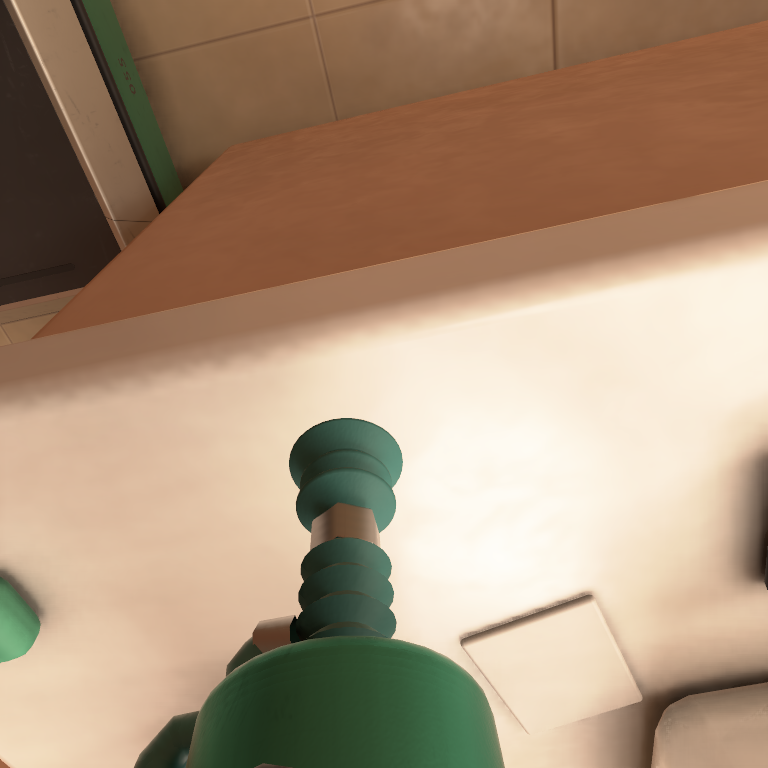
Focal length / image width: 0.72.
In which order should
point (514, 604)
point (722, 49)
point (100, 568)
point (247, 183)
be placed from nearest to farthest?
point (100, 568) < point (514, 604) < point (247, 183) < point (722, 49)

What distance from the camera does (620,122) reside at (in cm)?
47.2

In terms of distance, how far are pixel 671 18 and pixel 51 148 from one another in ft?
3.02

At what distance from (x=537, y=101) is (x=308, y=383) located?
60.6 cm

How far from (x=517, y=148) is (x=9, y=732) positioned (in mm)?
505

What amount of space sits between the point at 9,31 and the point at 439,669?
82.5cm

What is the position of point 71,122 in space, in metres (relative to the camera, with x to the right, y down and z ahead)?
(-0.381, -0.319, 0.683)

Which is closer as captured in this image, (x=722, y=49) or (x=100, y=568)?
(x=100, y=568)

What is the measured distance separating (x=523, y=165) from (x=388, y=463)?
0.36 metres

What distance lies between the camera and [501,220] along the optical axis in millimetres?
327

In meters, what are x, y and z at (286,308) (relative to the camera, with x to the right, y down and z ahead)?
(-0.031, -0.024, 0.178)

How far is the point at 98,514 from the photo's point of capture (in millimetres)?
193

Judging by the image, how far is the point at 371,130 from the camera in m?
0.71

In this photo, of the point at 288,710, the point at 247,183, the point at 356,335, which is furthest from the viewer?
the point at 247,183

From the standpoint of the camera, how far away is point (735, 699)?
0.26m

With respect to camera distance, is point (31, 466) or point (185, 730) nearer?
point (185, 730)

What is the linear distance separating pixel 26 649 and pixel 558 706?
23.2 cm

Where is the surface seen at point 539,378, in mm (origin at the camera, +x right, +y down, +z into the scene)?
(48, -2, 174)

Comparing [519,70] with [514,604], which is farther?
[519,70]

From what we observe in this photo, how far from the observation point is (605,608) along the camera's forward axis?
23.7cm

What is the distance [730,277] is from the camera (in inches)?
6.27

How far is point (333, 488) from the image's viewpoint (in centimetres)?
10.7

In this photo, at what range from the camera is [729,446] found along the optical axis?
19.3cm
